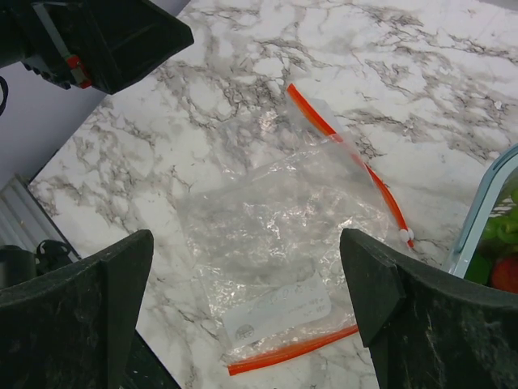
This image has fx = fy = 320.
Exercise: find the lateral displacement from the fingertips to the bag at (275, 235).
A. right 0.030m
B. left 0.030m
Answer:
A
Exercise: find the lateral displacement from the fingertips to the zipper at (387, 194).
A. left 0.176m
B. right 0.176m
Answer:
B
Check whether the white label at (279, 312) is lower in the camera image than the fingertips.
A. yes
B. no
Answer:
A
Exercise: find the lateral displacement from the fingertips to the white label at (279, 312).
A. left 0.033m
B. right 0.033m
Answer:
B
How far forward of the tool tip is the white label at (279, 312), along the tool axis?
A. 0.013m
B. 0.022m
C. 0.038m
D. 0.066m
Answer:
D
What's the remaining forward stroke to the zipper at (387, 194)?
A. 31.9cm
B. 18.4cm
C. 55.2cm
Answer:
B
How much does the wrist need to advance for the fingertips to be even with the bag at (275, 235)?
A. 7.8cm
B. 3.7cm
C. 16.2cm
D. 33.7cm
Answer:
C
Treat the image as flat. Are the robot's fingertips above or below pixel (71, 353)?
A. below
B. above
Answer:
B
